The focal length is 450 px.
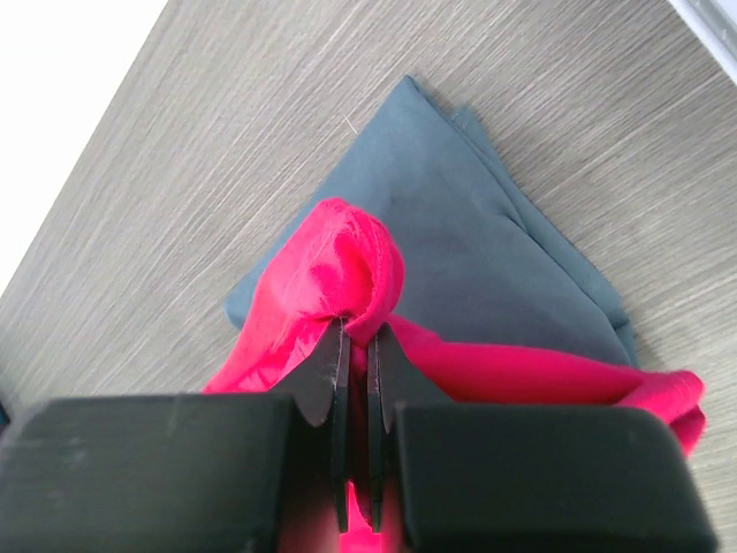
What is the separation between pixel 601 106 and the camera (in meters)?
0.244

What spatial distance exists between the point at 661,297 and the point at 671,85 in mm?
111

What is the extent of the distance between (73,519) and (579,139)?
277 millimetres

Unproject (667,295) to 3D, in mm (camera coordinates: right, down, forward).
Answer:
(163, 11, 245)

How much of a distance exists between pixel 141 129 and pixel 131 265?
14.1cm

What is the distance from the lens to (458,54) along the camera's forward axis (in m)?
0.276

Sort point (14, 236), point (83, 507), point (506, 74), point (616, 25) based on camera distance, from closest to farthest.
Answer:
point (83, 507)
point (616, 25)
point (506, 74)
point (14, 236)

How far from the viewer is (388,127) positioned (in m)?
0.282

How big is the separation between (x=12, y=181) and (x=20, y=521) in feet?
1.958

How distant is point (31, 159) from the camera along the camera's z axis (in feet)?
1.552

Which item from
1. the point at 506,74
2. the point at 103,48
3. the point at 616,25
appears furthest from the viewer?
the point at 103,48

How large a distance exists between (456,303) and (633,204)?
0.368 ft

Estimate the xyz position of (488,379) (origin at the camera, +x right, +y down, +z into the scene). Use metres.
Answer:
(0.040, 0.035, 0.153)

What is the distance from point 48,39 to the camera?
37.8 cm

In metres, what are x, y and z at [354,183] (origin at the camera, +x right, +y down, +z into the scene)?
(-0.011, -0.061, 0.301)

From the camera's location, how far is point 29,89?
1.326ft

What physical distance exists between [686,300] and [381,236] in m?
0.200

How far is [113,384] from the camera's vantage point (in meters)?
0.535

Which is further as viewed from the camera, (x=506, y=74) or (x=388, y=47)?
(x=388, y=47)

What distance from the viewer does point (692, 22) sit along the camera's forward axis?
0.219 metres

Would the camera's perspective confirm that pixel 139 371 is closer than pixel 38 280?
Yes

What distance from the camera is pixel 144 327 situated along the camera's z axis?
1.588ft

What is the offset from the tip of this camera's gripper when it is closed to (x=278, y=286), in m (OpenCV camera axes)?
(-0.033, -0.014, 0.027)

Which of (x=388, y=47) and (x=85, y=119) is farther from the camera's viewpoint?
(x=85, y=119)

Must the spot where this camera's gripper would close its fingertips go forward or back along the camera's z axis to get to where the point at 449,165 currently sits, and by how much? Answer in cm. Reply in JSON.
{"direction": "forward", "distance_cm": 10.9}

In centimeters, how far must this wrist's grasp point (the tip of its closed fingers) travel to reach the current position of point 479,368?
4.3

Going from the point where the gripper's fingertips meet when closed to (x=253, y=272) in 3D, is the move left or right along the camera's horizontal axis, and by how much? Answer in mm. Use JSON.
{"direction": "left", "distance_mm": 95}
